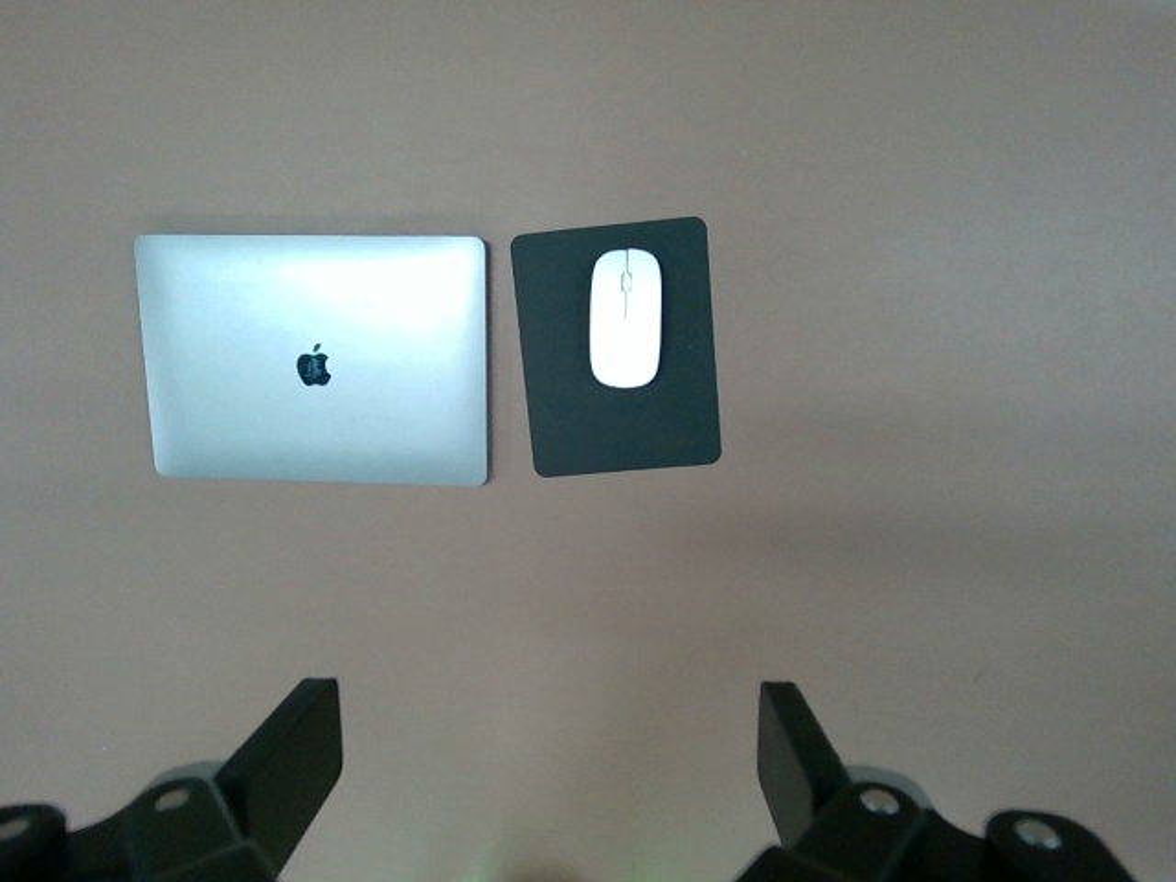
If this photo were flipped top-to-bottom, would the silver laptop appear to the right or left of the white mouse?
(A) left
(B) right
(A) left
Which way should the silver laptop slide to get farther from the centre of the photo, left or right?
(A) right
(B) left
(B) left
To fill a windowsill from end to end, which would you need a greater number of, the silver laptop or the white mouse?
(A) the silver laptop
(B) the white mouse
(B) the white mouse
